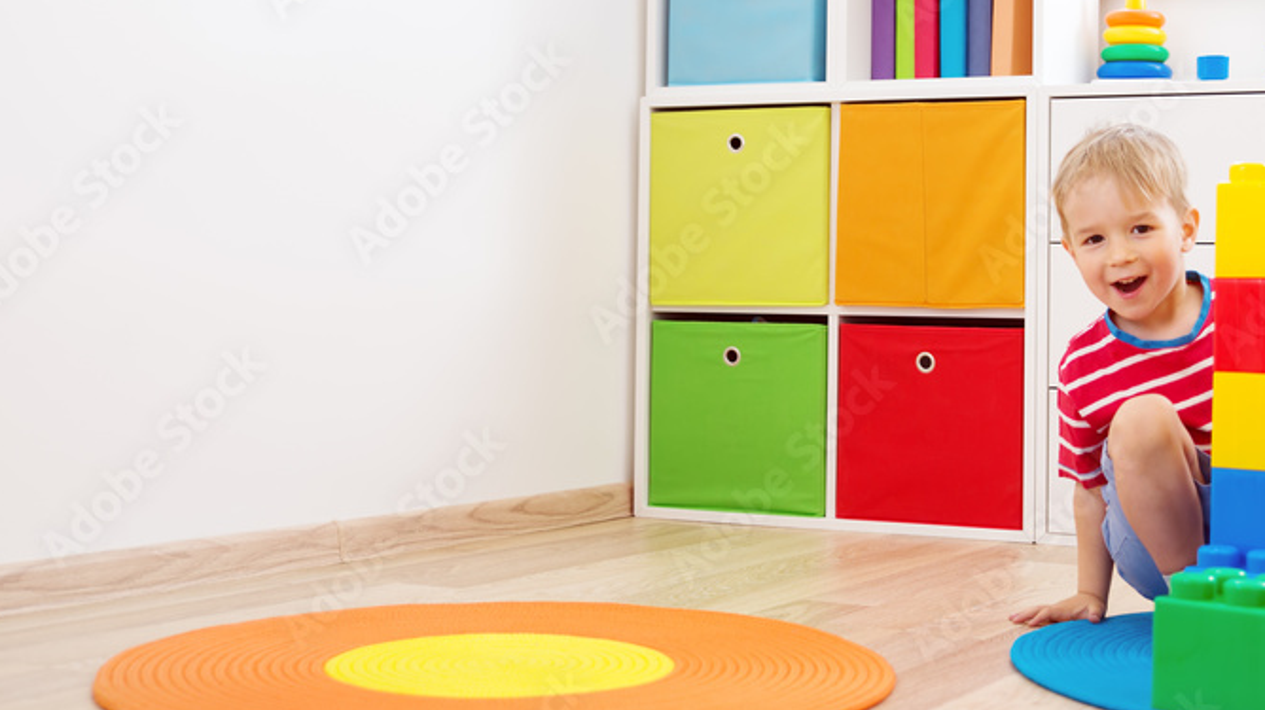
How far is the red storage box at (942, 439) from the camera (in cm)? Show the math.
Edges: (927, 324), (927, 524)
Real size: about 31.4 cm
Apparent size = 524 - 324 = 200 px
Focal length: about 1650 px
Distance from the camera = focal length * real size / apparent size = 1650 * 31.4 / 200 = 259.1 cm
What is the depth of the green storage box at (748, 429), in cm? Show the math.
Edges: (737, 322), (737, 512)
Real size: about 31.1 cm
Apparent size = 512 - 322 = 190 px
Distance from the camera = focal length * real size / apparent size = 1650 * 31.1 / 190 = 270.1 cm
